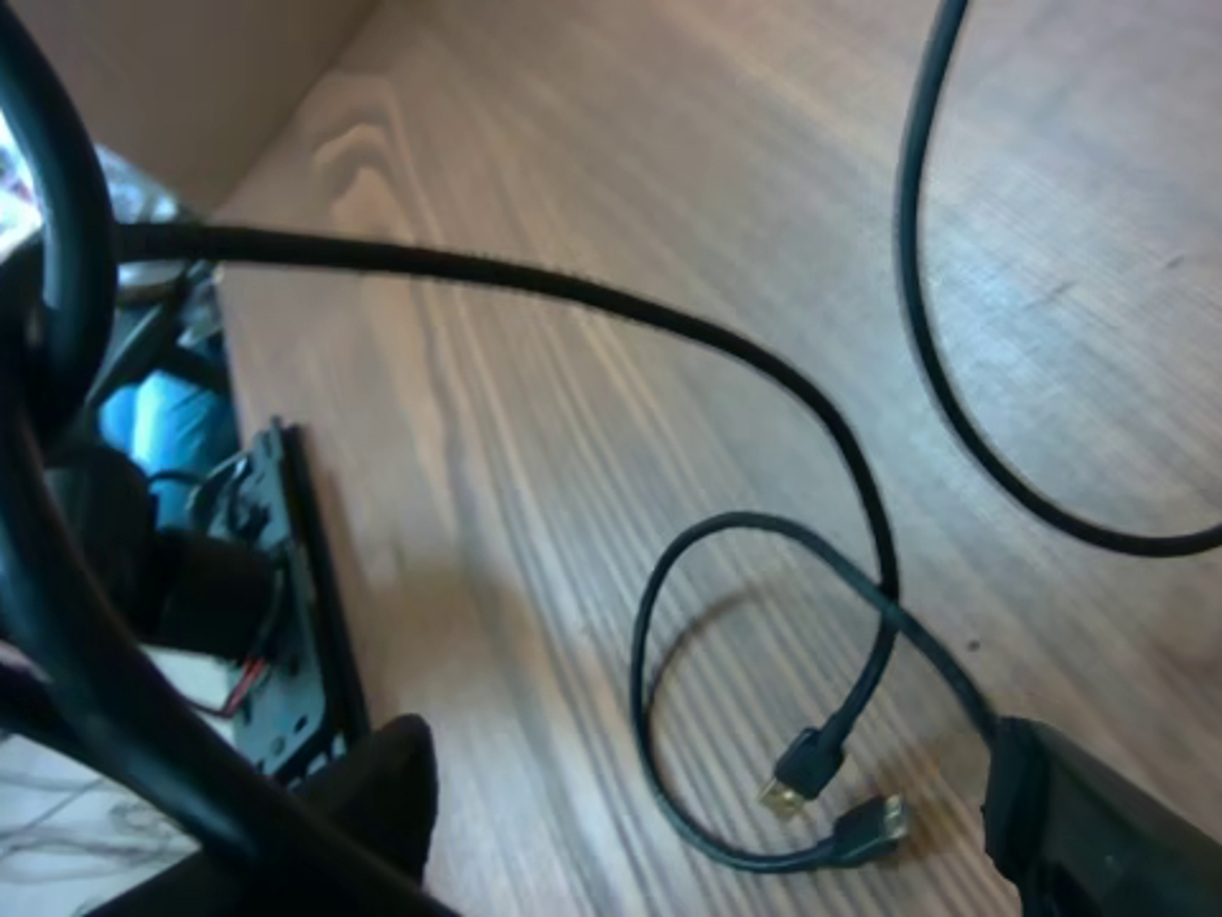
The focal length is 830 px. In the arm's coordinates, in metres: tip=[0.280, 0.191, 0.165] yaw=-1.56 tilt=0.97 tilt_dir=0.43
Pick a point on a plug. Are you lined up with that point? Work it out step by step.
Plug: pixel (813, 760)
Going straight down, the gripper lands at: (1043, 804)
Offset right in the image: about -0.070 m
Offset up in the image: about 0.014 m
Image right, in the arm's axes = (cos(yaw), sin(yaw)) = (cos(-1.56), sin(-1.56)) = (0.011, -1.000)
Image up, in the arm's axes = (-sin(yaw), cos(yaw)) = (1.000, 0.011)
Move = offset right * image right + offset up * image up = -0.070 * (0.011, -1.000) + 0.014 * (1.000, 0.011) = (0.013, 0.070) m
Goal = tip + move = (0.280, 0.191) + (0.013, 0.070) = (0.293, 0.261) m
Distance to move = sqrt(0.013^2 + 0.070^2) = 0.071 m
Lined up (within 0.02 m)? 0.071 >= 0.02, so no
